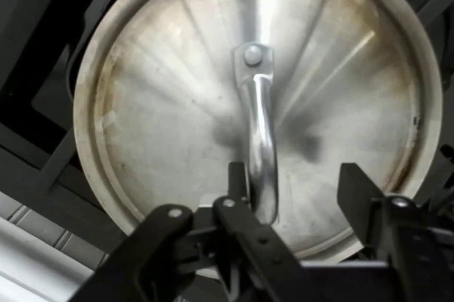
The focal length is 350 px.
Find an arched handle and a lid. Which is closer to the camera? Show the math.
Arched handle: at (262, 142), depth: about 14.3 cm
Lid: at (169, 112), depth: about 18.1 cm
Comparison: 14.3 < 18.1
Answer: arched handle
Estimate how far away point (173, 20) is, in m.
0.17
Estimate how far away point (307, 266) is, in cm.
9.6
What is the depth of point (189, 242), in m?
0.11
